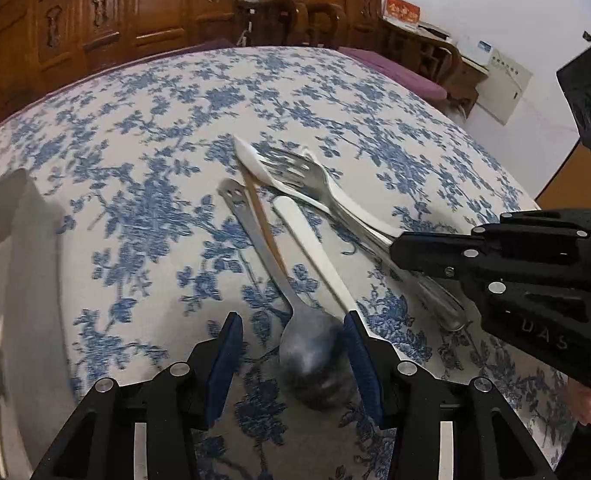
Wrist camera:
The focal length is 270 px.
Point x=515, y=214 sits 115 millimeters from the camera.
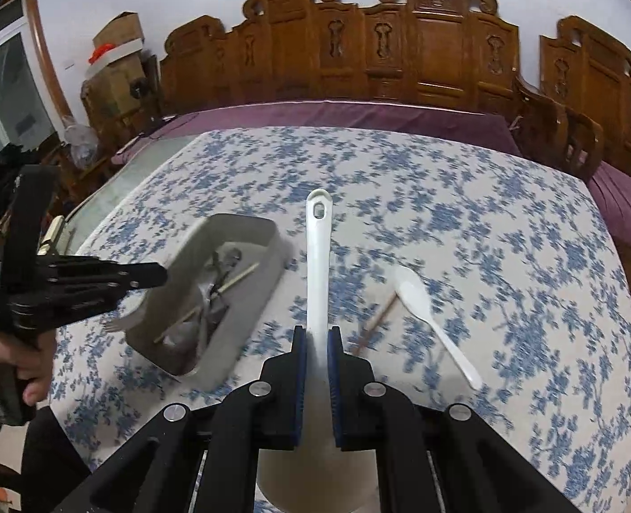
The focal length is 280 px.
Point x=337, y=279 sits 324 millimeters from the camera.
